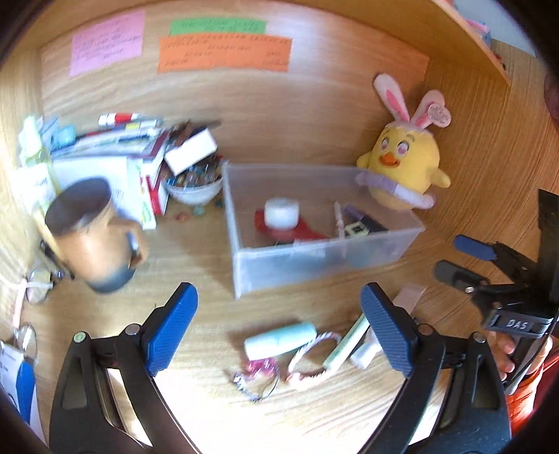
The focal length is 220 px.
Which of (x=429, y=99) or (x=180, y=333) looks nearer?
(x=180, y=333)

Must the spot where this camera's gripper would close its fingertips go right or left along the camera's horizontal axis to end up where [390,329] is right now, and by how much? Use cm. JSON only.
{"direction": "right", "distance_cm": 4.6}

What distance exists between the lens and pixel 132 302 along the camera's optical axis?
0.645ft

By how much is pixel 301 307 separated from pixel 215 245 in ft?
0.459

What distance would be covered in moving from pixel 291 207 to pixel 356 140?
28.7 cm

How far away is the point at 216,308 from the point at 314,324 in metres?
0.109

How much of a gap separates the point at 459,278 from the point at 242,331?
0.682 feet

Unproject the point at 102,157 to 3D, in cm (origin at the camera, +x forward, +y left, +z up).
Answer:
(16.7, 19.4, 7.5)

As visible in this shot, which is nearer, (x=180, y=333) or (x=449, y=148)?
(x=180, y=333)

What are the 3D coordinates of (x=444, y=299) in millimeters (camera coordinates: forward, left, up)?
(249, -261, -116)

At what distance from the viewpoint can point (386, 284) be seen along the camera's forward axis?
26.7 cm

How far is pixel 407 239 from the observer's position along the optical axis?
25.6cm

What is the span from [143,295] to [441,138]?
578mm

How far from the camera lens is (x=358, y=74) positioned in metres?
0.311

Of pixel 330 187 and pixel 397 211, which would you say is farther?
pixel 330 187

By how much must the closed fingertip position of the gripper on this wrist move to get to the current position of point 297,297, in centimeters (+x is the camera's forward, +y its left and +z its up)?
(11.0, -2.1, -4.8)

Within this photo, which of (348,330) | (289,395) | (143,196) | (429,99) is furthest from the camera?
(429,99)

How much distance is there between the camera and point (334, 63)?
0.291 meters

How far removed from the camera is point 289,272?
22.7cm

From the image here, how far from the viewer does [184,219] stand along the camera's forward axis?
0.307 m

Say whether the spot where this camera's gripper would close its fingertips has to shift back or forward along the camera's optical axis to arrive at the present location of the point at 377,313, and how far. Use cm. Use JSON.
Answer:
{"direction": "back", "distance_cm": 4.3}

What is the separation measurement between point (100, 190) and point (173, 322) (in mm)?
177

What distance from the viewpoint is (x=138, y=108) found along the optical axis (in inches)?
10.15

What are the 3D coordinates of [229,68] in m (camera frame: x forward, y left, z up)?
(0.264, 0.078, 0.247)

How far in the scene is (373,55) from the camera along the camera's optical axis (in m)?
0.282

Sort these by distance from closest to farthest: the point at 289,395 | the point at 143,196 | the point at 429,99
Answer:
the point at 289,395 → the point at 143,196 → the point at 429,99

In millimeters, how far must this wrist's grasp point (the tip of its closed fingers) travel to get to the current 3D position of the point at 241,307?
114
